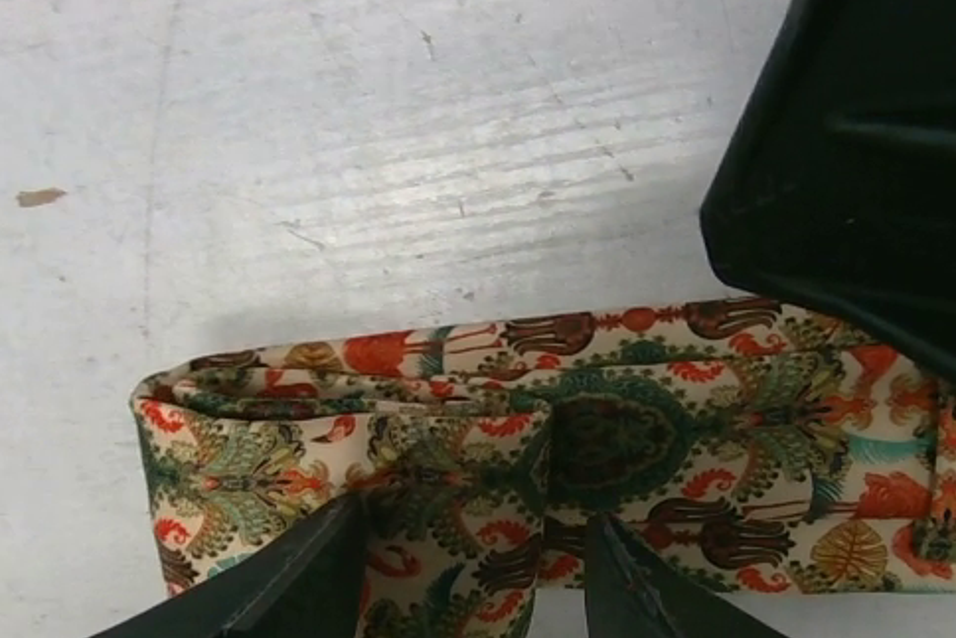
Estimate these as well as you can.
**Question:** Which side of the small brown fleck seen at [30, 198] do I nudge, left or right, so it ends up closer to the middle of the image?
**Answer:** left

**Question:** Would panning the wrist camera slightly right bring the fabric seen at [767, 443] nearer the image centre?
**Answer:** yes

